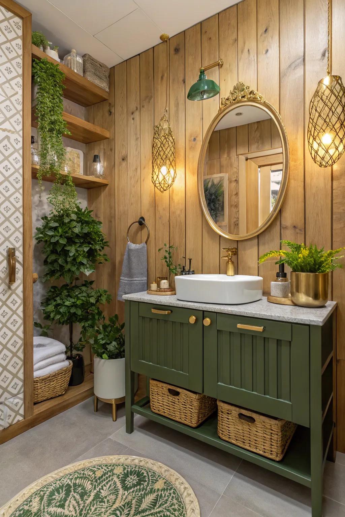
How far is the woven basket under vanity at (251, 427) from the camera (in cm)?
140.5
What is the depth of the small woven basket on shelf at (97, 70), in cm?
241.0
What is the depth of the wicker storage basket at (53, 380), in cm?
204.7
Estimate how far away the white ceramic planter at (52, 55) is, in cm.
206.3
